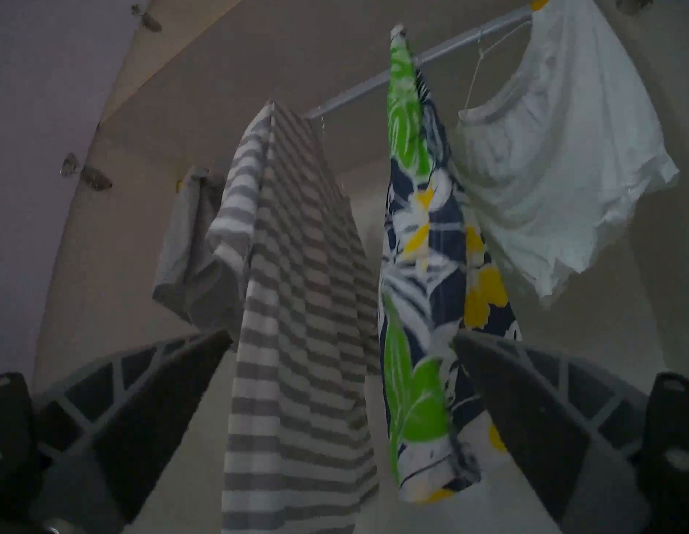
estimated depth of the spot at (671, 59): 22 centimetres.
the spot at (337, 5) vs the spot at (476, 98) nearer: The spot at (337, 5).
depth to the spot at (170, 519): 74 centimetres.
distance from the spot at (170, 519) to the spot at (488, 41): 118 centimetres.
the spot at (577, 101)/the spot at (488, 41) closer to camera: The spot at (577, 101).
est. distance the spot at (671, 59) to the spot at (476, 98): 55 centimetres.
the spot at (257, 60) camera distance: 62 centimetres.
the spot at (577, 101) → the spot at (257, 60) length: 55 centimetres.
